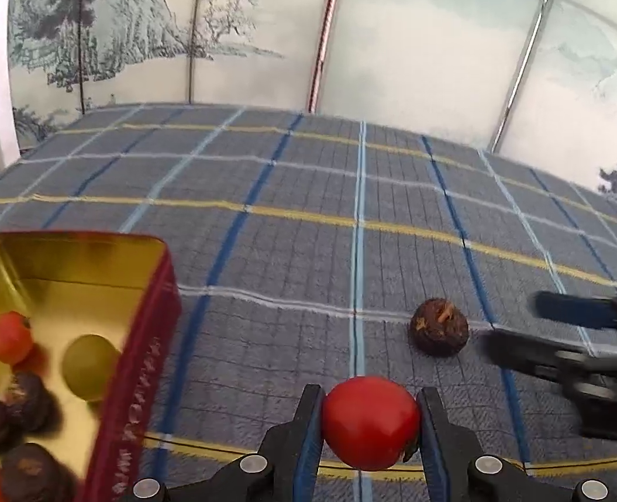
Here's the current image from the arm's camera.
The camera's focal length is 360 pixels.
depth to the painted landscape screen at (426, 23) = 705 millimetres
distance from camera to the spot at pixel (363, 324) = 231 millimetres
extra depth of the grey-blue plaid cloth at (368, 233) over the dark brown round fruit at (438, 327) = 105 millimetres
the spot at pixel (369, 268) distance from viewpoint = 277 millimetres
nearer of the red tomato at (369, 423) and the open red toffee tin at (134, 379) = The red tomato
